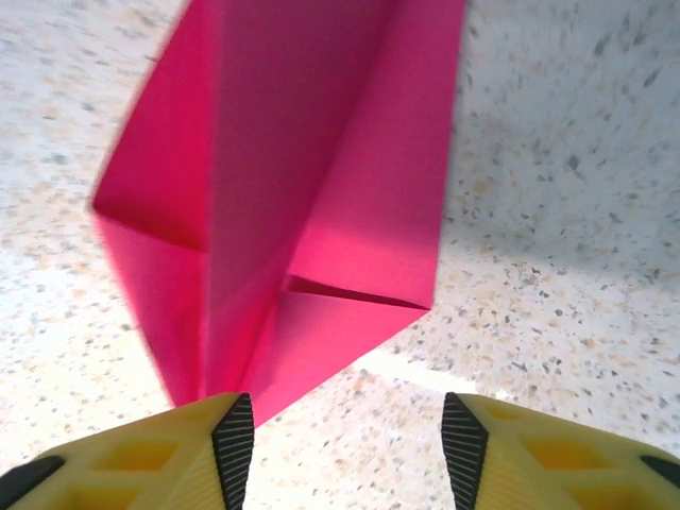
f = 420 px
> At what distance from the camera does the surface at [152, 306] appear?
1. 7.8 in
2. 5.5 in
2
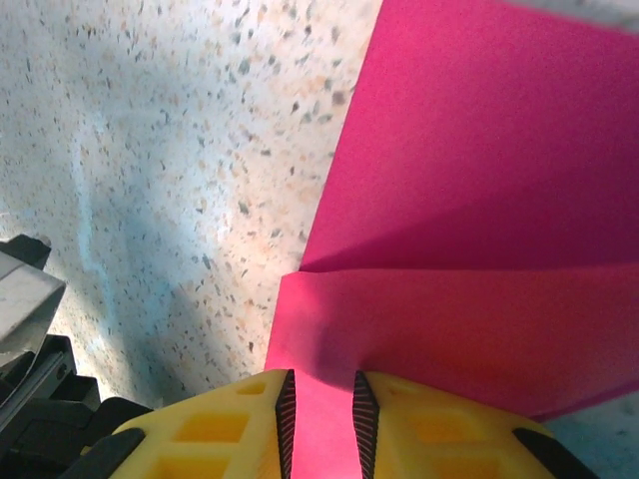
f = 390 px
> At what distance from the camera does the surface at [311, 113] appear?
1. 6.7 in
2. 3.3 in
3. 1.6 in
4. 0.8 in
2
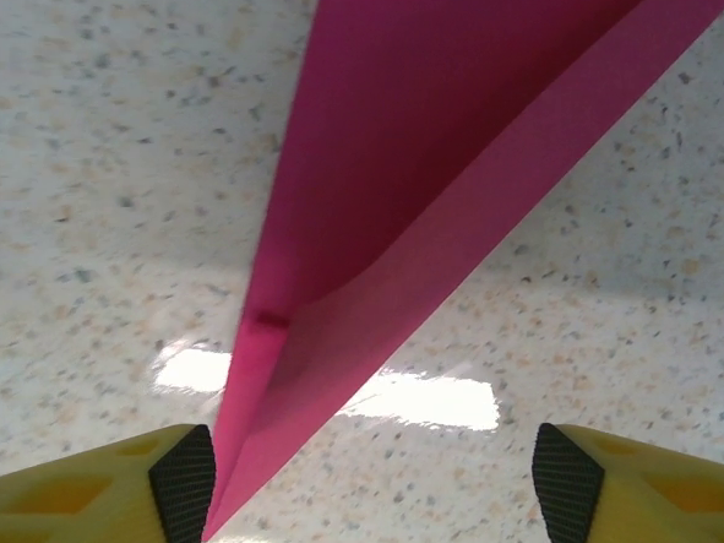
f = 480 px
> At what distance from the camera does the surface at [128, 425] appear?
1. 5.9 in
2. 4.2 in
1
